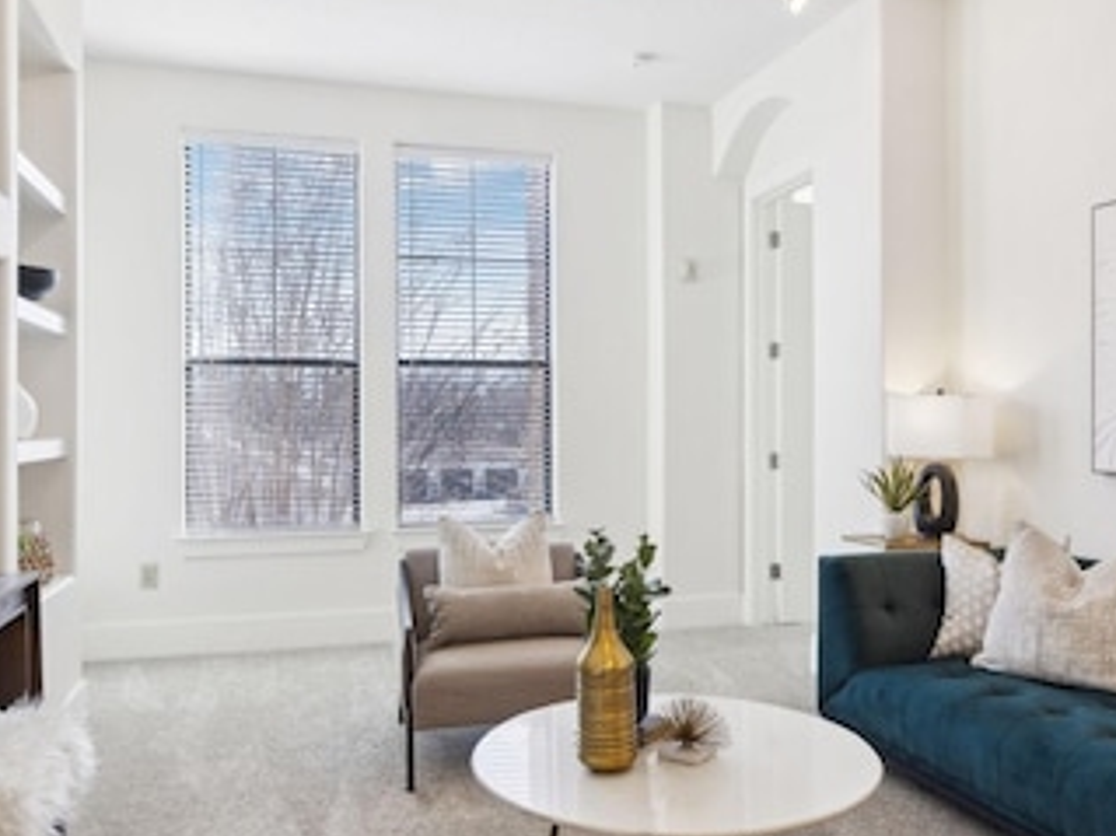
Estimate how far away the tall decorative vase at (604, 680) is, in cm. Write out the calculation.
Opposite edges: (601, 583), (606, 776)
Real size ≈ 40.5 cm
Size in pixels = √((606 − 601)² + (776 − 583)²) = 193 px
Focal length ≈ 1010 px
Distance = focal length × real size / size in pixels = 1010 × 40.5 / 193 = 211.9 cm
